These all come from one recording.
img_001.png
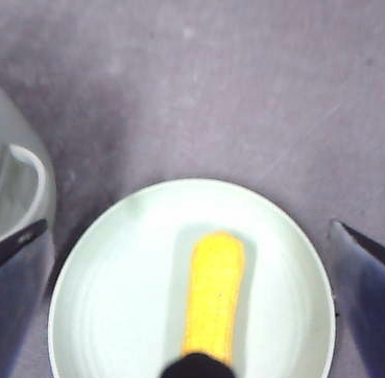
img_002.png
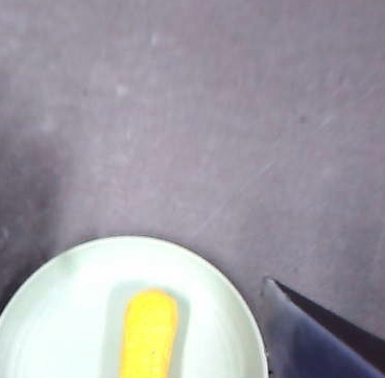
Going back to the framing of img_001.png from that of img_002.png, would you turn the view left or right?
left
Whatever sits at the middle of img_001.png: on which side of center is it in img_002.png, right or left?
left
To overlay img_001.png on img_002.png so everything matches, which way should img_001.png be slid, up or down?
down
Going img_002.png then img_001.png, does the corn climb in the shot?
yes
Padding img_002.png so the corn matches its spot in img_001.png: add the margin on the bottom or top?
bottom
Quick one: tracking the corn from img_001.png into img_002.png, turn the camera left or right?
left
